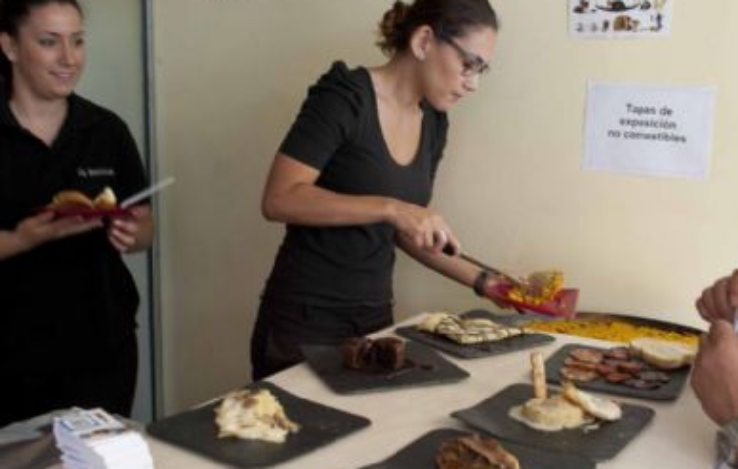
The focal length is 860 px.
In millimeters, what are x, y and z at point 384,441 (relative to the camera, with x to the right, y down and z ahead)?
(24, 326, 1345)

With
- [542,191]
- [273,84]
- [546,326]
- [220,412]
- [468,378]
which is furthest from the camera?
[273,84]

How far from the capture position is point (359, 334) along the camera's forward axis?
7.23ft

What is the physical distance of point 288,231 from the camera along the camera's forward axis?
7.37ft

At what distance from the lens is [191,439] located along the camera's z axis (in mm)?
1337

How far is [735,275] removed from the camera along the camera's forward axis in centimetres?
162

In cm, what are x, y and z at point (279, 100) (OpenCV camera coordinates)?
(-30, -46, 299)

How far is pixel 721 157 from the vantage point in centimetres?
219

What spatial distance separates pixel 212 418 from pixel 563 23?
1.55 meters

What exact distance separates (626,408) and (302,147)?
98cm

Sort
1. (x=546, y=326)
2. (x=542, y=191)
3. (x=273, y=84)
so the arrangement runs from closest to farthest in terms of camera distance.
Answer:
(x=546, y=326), (x=542, y=191), (x=273, y=84)

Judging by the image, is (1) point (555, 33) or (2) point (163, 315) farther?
(2) point (163, 315)

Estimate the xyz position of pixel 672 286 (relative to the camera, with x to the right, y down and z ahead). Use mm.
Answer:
(838, 144, 2303)

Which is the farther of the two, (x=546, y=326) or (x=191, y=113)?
(x=191, y=113)

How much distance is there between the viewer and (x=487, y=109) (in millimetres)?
2562

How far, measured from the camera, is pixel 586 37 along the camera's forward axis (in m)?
2.37

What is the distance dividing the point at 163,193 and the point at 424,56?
5.05ft

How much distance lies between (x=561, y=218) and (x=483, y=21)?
0.67 meters

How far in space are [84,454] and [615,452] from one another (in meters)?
0.77

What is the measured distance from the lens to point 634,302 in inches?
93.4

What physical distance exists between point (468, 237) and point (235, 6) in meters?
1.15

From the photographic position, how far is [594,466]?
1.22 m

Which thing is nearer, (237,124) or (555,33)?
(555,33)
